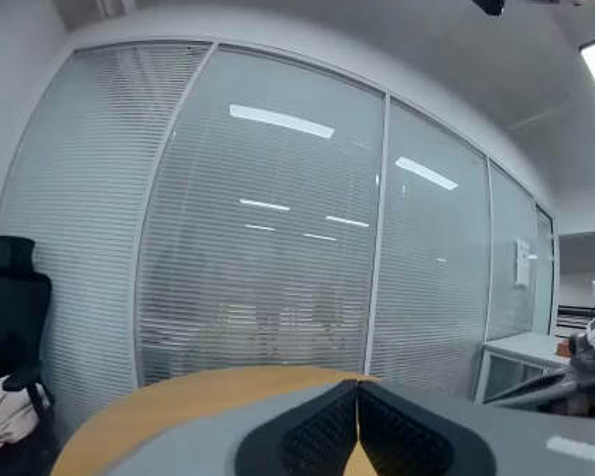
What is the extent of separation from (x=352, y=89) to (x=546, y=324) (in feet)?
12.002

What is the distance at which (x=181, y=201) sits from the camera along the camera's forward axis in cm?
96.6

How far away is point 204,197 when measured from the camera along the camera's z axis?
98.6 cm

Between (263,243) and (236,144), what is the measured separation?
506mm

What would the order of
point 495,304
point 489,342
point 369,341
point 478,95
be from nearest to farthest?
point 369,341 < point 489,342 < point 495,304 < point 478,95

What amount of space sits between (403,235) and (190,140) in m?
1.216

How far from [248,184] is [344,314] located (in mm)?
772

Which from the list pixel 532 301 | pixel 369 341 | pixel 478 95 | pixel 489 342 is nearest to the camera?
pixel 369 341

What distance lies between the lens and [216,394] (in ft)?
1.839

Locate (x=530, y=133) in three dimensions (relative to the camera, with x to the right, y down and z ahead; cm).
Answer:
(307.8, -172.4, 179.6)

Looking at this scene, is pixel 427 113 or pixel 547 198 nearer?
pixel 427 113

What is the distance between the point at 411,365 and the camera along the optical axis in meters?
0.979

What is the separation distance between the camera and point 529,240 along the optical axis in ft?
4.881

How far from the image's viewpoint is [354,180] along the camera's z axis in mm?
1133

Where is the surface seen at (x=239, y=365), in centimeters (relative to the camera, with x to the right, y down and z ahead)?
(-28.3, 54.6, 86.0)

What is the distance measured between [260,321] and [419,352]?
93.7 centimetres

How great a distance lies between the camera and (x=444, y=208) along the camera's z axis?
123.5 centimetres

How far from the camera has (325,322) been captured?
3.159ft

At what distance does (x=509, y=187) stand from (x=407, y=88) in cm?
145.4

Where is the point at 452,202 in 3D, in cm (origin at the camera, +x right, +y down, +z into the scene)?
(107.5, -29.7, 126.2)

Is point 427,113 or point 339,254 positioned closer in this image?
point 339,254

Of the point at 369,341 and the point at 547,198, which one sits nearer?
the point at 369,341

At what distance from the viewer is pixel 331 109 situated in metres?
1.200
